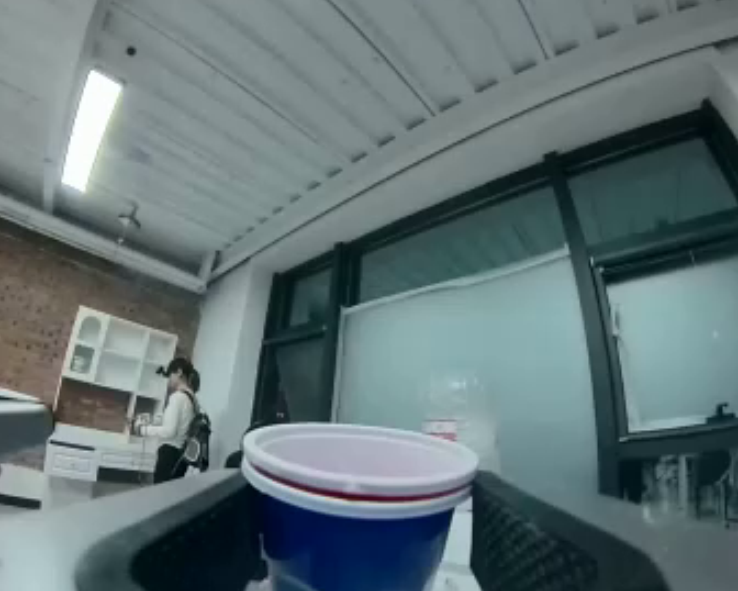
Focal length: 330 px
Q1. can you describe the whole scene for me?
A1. blue cups with white rims are stacked between the dark jaws of a gripper, seen up close. behind them is a room with large dark-framed windows, a white ribbed ceiling with a bright light, and a brick wall. on the left, someone in a white top with a backpack stands by a white desk and shelves.

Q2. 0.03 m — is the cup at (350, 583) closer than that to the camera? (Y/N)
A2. N

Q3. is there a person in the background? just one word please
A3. yes

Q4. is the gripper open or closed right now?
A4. the gripper's jaws are open, with space between them.

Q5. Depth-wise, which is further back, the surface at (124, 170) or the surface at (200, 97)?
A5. When the surface at (124, 170) and the surface at (200, 97) are compared by camera distance, the farther is the surface at (124, 170).

